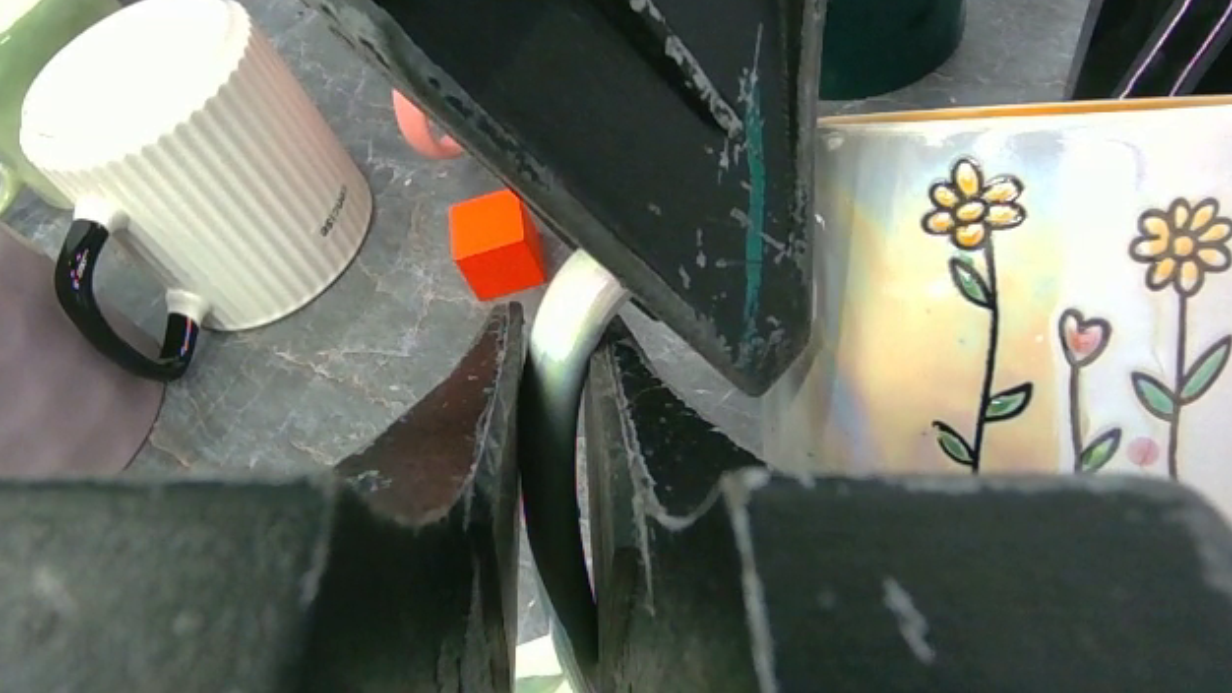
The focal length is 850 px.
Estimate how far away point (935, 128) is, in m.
0.105
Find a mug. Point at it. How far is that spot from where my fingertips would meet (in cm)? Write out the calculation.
Where the fingertips would meet: pixel (557, 321), depth ≈ 15.0 cm
Mug: pixel (185, 144), depth ≈ 26.3 cm
Ahead = object depth − fingertip depth = 26.3 − 15.0 = 11.3 cm
Right of the fingertips ≈ -11.7 cm
Down from the fingertips ≈ -4.2 cm
Distance = √(ahead² + right² + down²) = √(11.3² + (-11.7)² + (-4.2)²) = 16.8 cm
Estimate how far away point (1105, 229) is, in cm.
9.8
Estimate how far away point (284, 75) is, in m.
0.296
